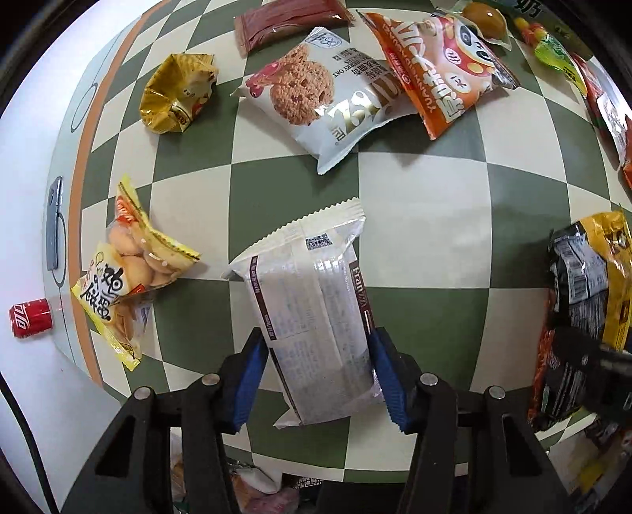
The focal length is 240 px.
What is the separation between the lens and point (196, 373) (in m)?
0.158

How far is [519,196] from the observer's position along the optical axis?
4.07 inches

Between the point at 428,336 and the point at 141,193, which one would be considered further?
the point at 141,193

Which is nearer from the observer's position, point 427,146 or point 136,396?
point 136,396

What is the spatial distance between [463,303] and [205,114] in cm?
21.2

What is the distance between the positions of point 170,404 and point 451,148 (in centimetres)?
17.7

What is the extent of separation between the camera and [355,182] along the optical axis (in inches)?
4.88

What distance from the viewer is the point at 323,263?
0.099 metres

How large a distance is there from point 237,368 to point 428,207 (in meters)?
0.118

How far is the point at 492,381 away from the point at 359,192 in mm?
148

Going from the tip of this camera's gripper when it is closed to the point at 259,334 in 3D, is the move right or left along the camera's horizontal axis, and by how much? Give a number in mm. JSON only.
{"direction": "left", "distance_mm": 27}

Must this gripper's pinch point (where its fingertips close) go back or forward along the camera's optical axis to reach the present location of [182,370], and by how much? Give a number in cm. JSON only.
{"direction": "forward", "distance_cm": 3.0}

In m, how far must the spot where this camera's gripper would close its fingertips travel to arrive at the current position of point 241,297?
0.051

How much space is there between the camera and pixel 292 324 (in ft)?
0.340

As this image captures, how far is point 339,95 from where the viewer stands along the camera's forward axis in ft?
0.389

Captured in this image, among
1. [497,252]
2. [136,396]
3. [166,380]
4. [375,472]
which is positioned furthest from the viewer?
[166,380]

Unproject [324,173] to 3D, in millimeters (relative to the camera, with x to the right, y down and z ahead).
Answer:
(4, -52, 128)

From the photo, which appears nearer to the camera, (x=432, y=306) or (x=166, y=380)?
(x=432, y=306)

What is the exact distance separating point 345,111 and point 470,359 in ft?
0.548

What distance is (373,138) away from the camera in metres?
0.119

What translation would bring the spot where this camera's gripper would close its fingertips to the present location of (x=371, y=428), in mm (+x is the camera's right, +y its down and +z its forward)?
(37, 74, 6)

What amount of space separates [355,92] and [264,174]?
7.6 centimetres

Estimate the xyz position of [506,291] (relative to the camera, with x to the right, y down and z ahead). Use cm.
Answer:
(11.2, 1.4, 11.2)

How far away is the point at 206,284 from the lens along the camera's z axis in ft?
0.484

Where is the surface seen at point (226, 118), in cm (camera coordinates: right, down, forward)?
(-6.3, -10.3, 13.5)

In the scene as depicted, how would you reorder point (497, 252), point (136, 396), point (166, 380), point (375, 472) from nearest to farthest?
1. point (136, 396)
2. point (497, 252)
3. point (375, 472)
4. point (166, 380)

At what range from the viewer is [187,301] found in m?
0.152
